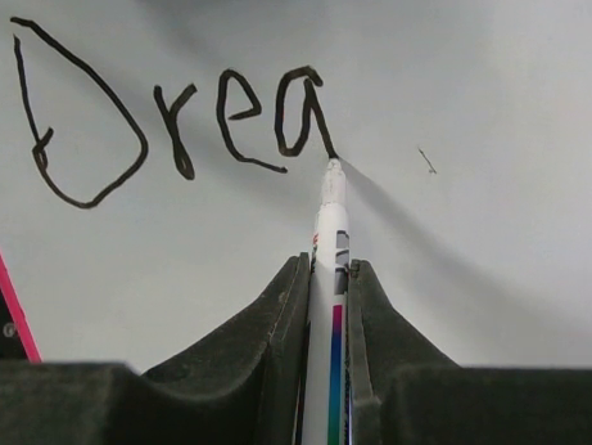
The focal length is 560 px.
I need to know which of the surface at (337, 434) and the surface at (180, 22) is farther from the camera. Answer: the surface at (180, 22)
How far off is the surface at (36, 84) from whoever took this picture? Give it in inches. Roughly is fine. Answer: 8 inches from the camera.
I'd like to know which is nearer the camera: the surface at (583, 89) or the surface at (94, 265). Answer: The surface at (583, 89) is in front.
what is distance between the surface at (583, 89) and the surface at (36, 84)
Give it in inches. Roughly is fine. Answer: Straight line: 7 inches.
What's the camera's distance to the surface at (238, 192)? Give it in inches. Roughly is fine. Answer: 8 inches.
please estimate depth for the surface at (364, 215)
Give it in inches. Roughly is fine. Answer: It's roughly 7 inches from the lens.
